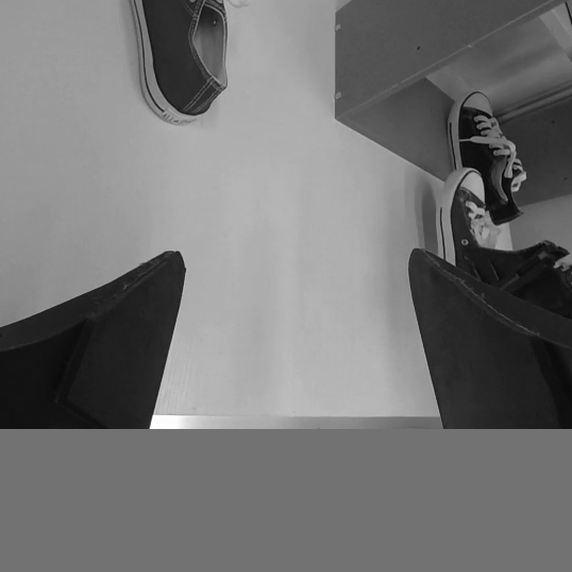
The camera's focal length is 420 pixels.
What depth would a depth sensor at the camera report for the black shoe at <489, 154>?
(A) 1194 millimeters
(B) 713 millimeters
B
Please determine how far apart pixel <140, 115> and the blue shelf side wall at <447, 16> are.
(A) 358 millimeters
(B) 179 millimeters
A
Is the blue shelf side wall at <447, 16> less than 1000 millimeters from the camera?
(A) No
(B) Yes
B
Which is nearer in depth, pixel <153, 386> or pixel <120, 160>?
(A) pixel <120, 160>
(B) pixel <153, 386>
B
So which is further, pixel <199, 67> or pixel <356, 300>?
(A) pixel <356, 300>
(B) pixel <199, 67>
A
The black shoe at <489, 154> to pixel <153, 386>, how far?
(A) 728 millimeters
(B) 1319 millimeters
A
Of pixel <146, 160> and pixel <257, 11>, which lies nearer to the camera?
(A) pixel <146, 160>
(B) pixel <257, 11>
A
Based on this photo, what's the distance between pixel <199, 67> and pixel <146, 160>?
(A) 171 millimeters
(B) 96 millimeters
B
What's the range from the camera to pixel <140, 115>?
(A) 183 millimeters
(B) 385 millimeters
B
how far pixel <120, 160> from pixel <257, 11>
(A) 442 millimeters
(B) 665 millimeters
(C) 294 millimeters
C
